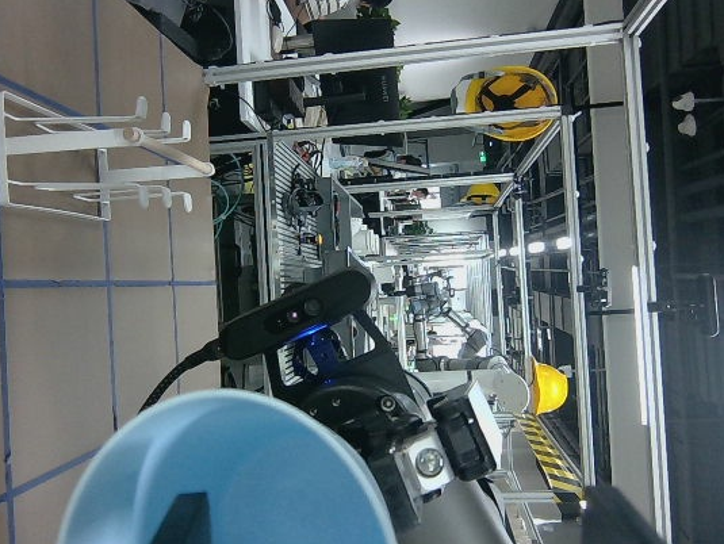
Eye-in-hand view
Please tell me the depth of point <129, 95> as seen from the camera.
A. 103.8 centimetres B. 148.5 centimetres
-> A
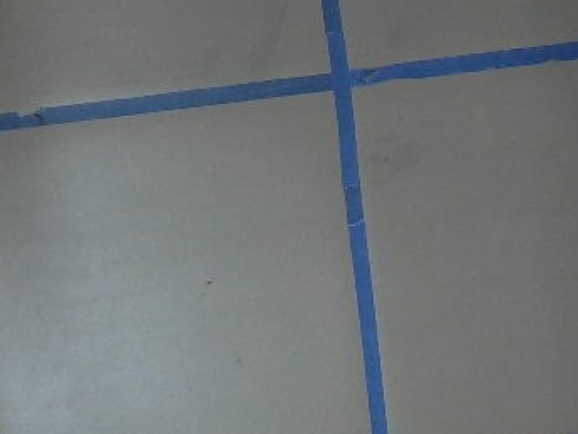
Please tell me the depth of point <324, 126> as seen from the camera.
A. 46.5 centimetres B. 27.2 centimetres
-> A
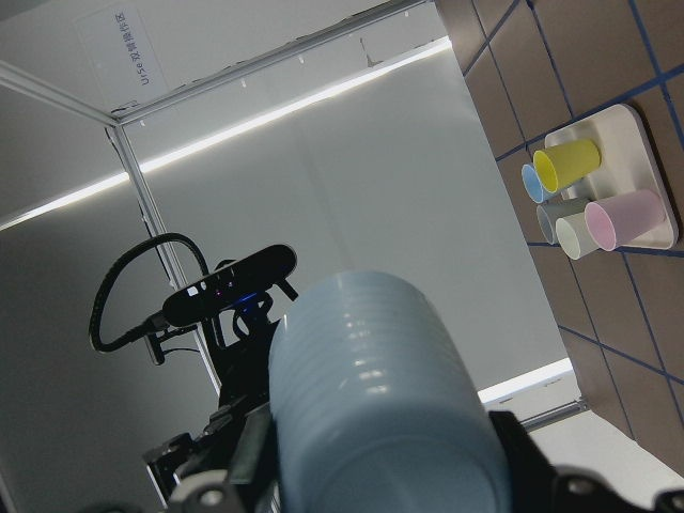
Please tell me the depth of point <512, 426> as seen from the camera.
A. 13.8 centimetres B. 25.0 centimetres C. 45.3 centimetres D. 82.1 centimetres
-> A
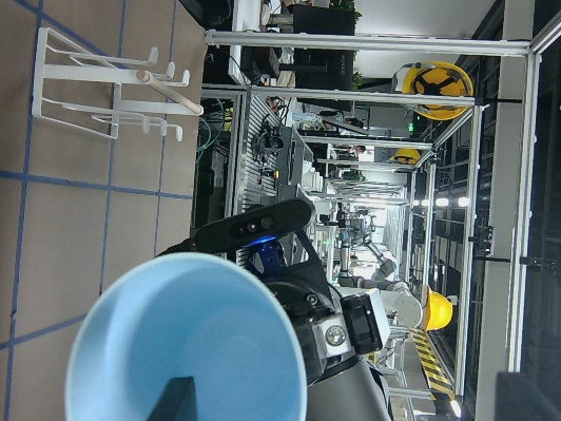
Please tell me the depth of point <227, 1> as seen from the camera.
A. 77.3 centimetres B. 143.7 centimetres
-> B
